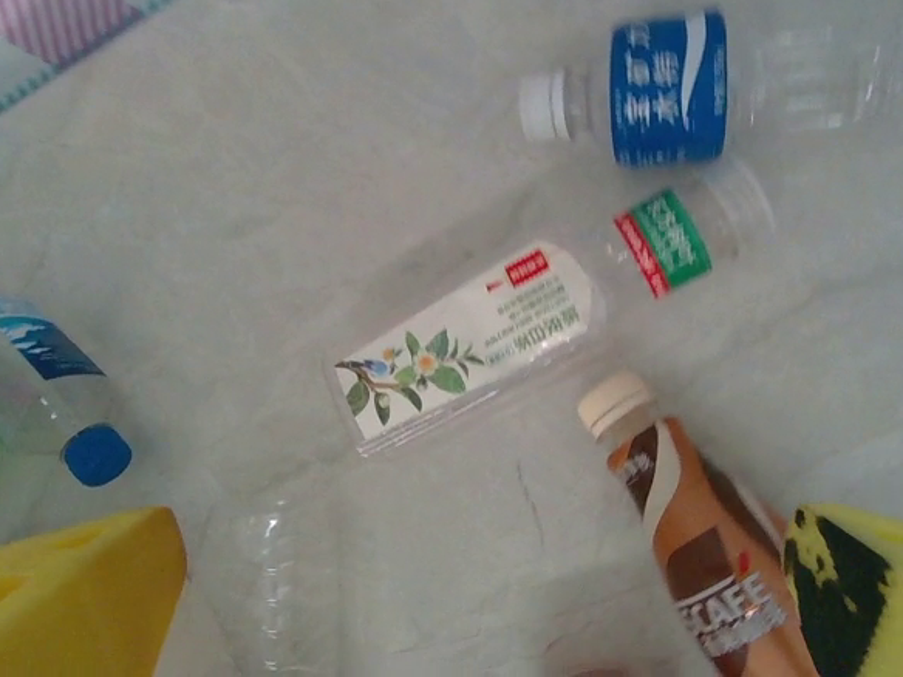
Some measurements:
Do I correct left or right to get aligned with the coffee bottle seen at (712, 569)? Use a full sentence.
For alignment with the coffee bottle seen at (712, 569), the direction of travel is right.
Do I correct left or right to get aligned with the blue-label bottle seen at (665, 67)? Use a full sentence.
For alignment with the blue-label bottle seen at (665, 67), the direction of travel is right.
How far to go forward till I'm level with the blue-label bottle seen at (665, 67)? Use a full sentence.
In the gripper's forward direction, the gap from the tips to the blue-label bottle seen at (665, 67) measures 19.4 cm.
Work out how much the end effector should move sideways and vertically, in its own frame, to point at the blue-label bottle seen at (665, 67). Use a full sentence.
In the tool frame, pointing the fingers straight at the blue-label bottle seen at (665, 67) calls for a shift of 7.5 cm right and 5.2 cm up.
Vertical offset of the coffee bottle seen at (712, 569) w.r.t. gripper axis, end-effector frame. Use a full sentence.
In end-effector coordinates, the vertical delta from the gripper's pointing axis to the coffee bottle seen at (712, 569) is 11.5 cm down.
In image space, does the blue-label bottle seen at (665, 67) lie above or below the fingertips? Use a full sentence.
In the 2D image, the blue-label bottle seen at (665, 67) is above the fingertips.
